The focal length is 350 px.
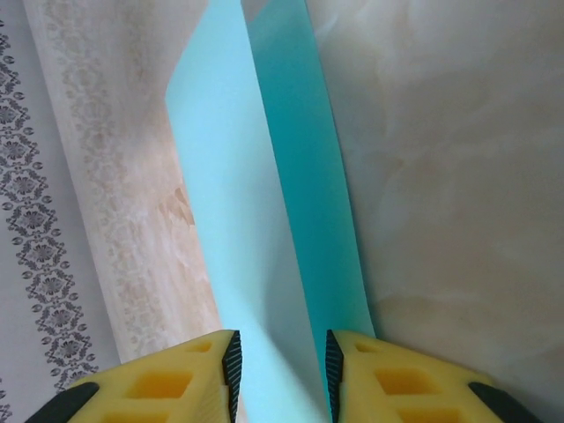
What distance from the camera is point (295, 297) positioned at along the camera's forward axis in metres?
0.099

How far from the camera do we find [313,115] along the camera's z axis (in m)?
0.085

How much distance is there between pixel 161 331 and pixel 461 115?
0.288 m

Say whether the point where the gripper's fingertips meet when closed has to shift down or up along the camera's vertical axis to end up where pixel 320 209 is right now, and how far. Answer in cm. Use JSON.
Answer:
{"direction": "up", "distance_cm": 3.7}

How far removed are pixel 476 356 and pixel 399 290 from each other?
0.019m

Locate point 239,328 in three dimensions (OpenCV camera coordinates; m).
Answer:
(-0.018, 0.048, 0.147)

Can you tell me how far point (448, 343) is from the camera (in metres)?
0.072

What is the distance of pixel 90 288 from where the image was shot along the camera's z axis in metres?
0.628

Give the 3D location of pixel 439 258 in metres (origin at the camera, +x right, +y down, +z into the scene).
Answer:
(0.032, 0.009, 0.069)

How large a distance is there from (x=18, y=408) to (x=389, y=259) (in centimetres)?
73.9

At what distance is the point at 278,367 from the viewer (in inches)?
4.79

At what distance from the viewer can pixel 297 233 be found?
92mm

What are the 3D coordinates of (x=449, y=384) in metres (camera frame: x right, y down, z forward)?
(0.030, 0.031, 0.062)

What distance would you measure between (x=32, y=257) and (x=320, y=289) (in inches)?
25.84

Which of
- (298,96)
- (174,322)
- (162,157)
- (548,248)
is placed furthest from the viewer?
(174,322)

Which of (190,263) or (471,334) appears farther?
(190,263)

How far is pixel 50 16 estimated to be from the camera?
1.227ft

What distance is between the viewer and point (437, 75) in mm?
61

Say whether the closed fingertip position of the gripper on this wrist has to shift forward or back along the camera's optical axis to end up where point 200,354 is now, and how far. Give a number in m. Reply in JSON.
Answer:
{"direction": "back", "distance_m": 0.019}

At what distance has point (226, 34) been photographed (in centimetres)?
10.2

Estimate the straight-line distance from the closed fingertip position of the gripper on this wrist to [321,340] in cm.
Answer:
1.0

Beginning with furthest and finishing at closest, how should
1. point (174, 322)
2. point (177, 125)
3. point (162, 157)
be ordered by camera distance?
point (174, 322) > point (162, 157) > point (177, 125)

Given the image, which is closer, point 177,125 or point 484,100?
point 484,100

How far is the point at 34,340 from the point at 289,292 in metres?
0.666

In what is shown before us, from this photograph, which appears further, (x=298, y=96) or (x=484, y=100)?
(x=298, y=96)

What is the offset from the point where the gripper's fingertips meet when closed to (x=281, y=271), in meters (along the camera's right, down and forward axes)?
(-0.001, -0.019, 0.010)

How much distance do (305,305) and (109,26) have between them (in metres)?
0.215
